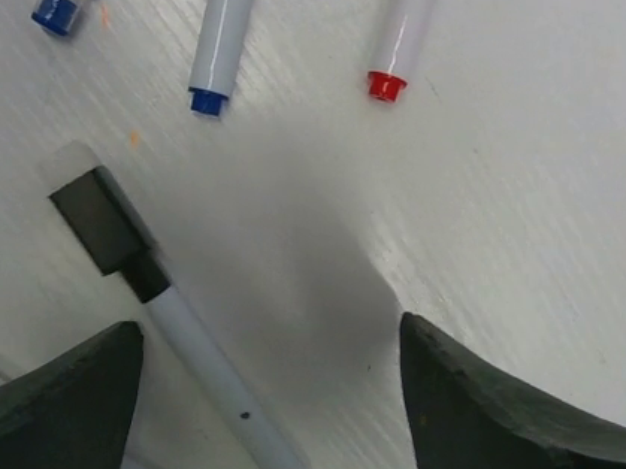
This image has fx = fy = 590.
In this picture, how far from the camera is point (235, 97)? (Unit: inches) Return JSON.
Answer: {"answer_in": 5.6}
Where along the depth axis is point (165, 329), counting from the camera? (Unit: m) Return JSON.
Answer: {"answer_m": 0.149}
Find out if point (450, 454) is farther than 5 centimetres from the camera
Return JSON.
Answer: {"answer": true}
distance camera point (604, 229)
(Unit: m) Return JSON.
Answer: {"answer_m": 0.161}
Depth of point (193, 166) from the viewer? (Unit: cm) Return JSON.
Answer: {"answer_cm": 14.4}
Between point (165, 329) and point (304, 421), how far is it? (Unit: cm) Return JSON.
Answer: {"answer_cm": 4.5}
